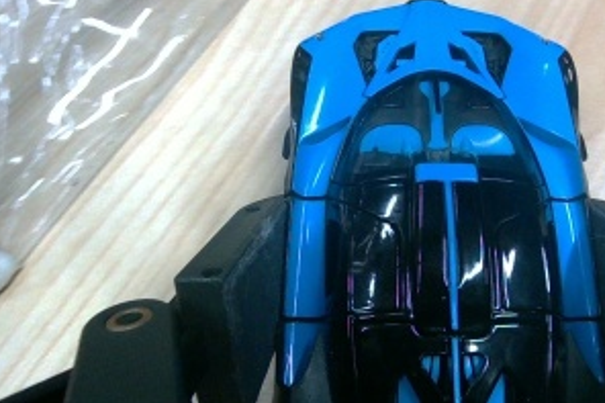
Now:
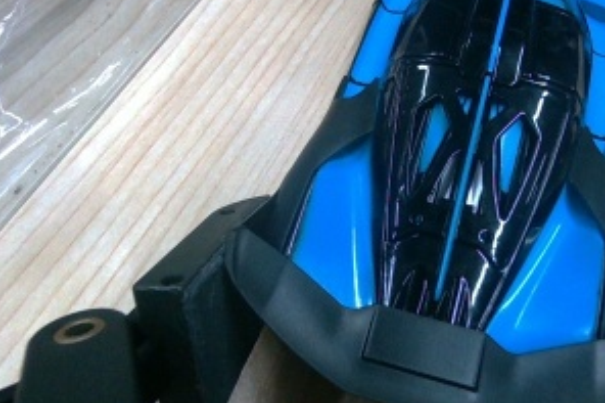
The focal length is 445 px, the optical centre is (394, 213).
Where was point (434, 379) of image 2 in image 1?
out of view
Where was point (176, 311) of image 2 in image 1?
on the gripper
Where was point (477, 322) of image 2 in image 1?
out of view
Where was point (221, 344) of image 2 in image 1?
on the gripper
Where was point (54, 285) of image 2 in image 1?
hidden
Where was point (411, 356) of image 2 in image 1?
out of view
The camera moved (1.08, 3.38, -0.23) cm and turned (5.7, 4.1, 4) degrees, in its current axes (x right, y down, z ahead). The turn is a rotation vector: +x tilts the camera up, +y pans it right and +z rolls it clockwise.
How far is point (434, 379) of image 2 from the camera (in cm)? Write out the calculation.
Match in image 1: out of view, so can't triangulate
Estimated depth ≈ 5.5 cm
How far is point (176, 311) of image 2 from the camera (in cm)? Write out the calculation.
Match in image 1: it moves with the camera, so can't triangulate
Estimated depth ≈ 6.1 cm
